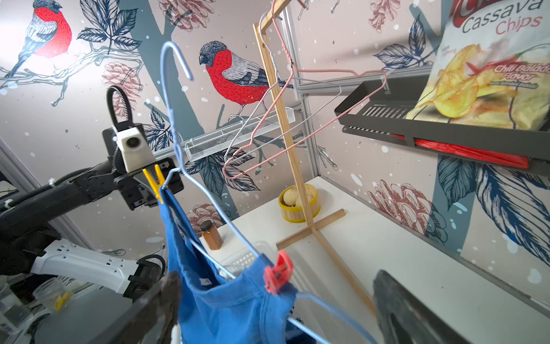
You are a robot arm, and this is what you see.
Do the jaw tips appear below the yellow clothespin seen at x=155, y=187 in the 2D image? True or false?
True.
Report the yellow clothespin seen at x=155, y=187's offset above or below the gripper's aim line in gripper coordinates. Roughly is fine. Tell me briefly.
It's 0.08m down in the gripper's frame.
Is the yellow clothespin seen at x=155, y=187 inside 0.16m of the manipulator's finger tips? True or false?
false
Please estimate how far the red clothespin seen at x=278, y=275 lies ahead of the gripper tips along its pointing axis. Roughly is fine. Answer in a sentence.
Looking down the gripper's axis, the fingertips are behind the red clothespin seen at x=278, y=275 by 0.03m.
